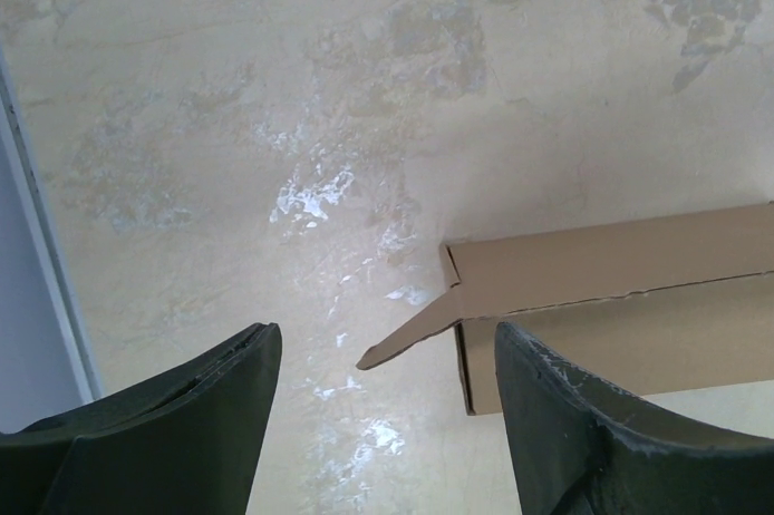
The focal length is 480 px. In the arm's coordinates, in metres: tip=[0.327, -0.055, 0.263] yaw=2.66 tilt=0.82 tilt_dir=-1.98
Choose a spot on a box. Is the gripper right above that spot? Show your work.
Box: at (714, 298)
Where the gripper would land: (422, 279)
Offset right in the image: about 0.135 m
Offset up in the image: about 0.006 m (as if seen from straight overhead; perspective puts the point's pixel below the landing spot)
Image right, in the arm's axes = (cos(yaw), sin(yaw)) = (cos(2.66), sin(2.66)) = (-0.886, 0.463)
Image up, in the arm's axes = (-sin(yaw), cos(yaw)) = (-0.463, -0.886)
Move = offset right * image right + offset up * image up = 0.135 * (-0.886, 0.463) + 0.006 * (-0.463, -0.886) = (-0.122, 0.057) m
Target = tip + move = (0.327, -0.055) + (-0.122, 0.057) = (0.205, 0.002) m
Length of the move = sqrt((-0.122)^2 + 0.057^2) = 0.135 m
Lined up (within 0.02 m)? 0.135 >= 0.02, so no
